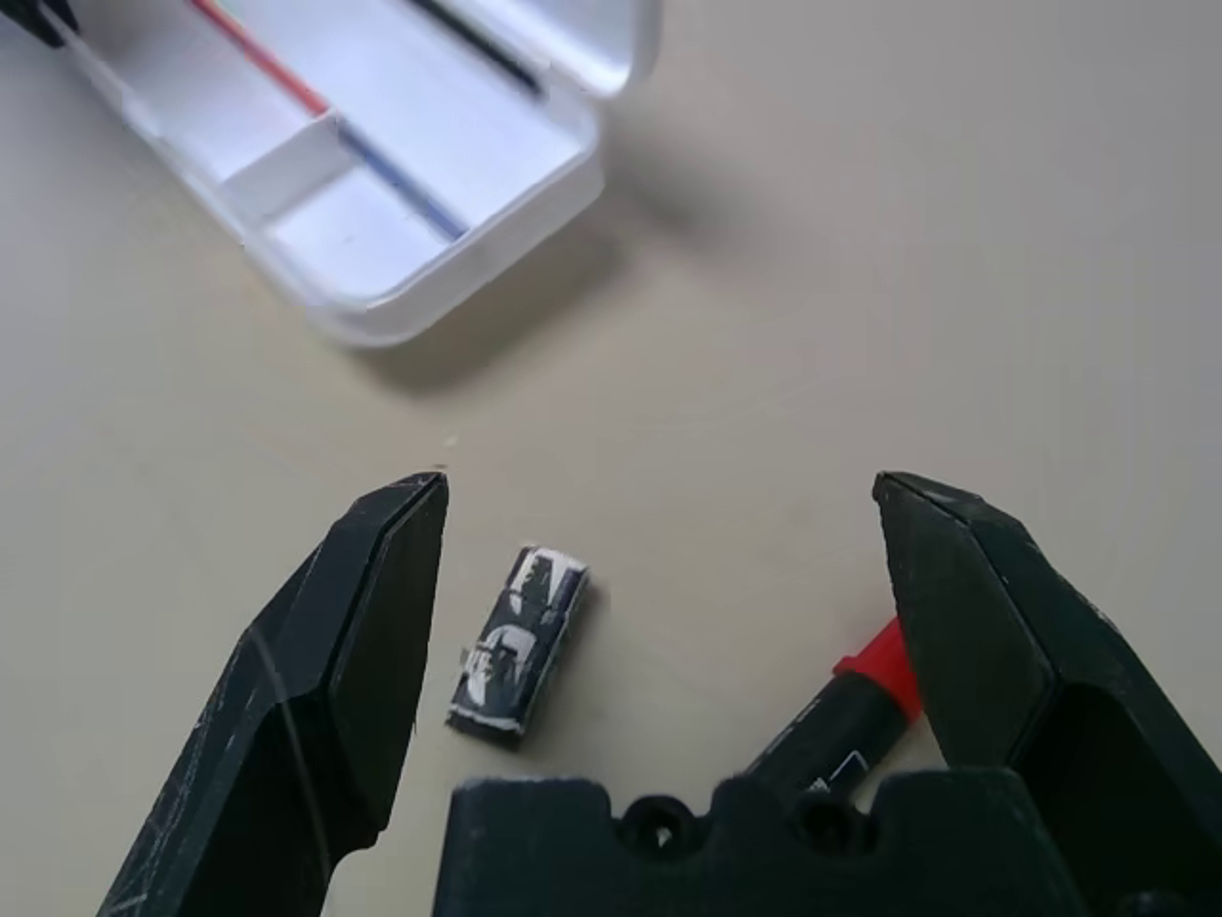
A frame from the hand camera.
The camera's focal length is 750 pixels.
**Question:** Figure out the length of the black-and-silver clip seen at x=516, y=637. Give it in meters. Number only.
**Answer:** 0.041

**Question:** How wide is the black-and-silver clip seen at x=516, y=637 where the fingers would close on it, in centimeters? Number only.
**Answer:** 1.7

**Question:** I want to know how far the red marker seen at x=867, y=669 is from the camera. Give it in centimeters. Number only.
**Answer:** 16.0

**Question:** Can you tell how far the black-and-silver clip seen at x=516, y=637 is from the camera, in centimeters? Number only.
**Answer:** 15.9

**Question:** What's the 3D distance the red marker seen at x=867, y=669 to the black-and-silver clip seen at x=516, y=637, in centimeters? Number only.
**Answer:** 7.5

